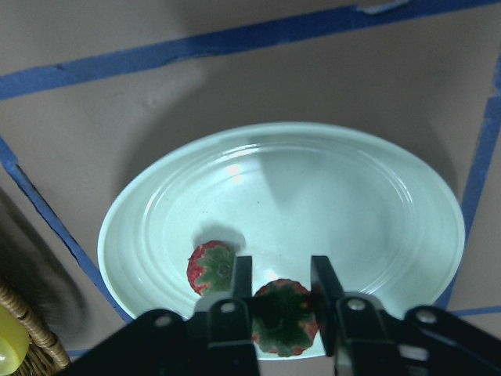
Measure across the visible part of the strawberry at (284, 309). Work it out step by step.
Real size ≈ 2.9 cm
Opposite edges: (284, 279), (284, 356)
Apparent size = 356 − 279 = 77 px
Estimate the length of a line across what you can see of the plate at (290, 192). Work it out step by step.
Real size ≈ 17.1 cm
Opposite edges: (104, 220), (462, 219)
Apparent size = √((462 − 104)² + (220 − 219)²) = 358 px
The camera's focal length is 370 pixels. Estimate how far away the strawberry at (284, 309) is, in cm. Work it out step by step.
Distance from the camera = focal length × real size ÷ apparent size = 370 × 2.9 ÷ 77 = 13.9 cm
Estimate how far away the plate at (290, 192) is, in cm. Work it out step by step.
Distance from the camera = focal length × real size ÷ apparent size = 370 × 17.1 ÷ 358 = 17.7 cm
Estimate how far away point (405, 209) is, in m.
0.19
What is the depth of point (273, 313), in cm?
14.5
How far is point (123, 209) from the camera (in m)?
0.18
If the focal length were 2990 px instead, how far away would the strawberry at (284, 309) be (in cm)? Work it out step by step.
Distance from the camera = focal length × real size ÷ apparent size = 2990 × 2.9 ÷ 77 = 112.6 cm
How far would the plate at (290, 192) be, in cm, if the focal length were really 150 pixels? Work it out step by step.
Distance from the camera = focal length × real size ÷ apparent size = 150 × 17.1 ÷ 358 = 7.2 cm
